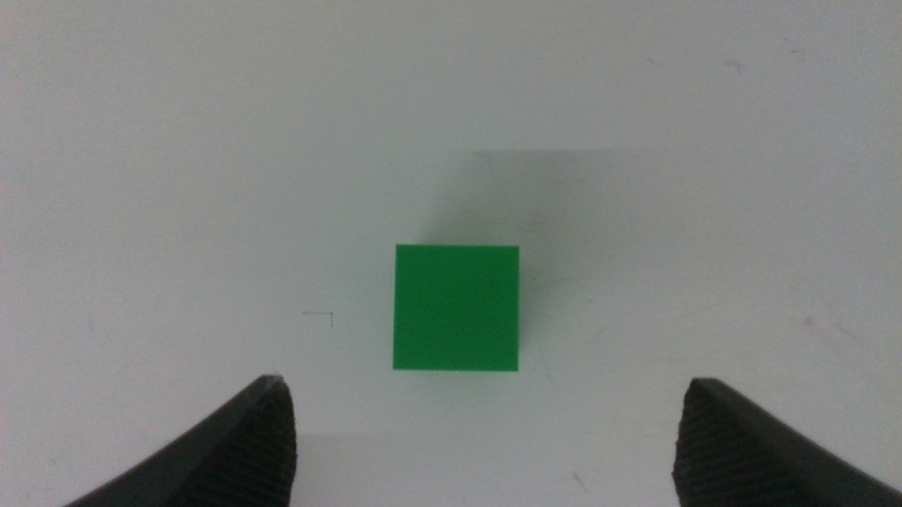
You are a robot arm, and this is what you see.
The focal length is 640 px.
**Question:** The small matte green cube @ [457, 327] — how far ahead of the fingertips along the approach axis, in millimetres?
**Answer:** Still 122 millimetres.

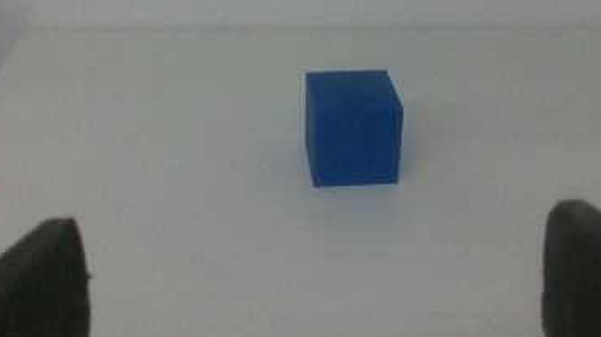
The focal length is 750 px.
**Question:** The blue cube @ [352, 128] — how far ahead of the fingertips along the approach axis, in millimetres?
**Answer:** Still 275 millimetres.

